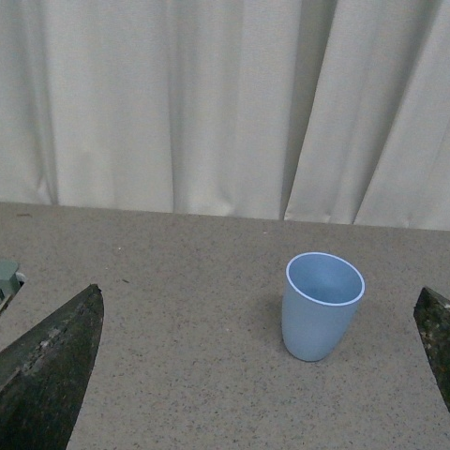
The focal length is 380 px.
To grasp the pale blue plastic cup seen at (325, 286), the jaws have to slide right.
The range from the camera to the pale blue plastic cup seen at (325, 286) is 17 inches.
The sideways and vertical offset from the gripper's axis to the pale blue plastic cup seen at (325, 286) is 4 inches right and 8 inches down.
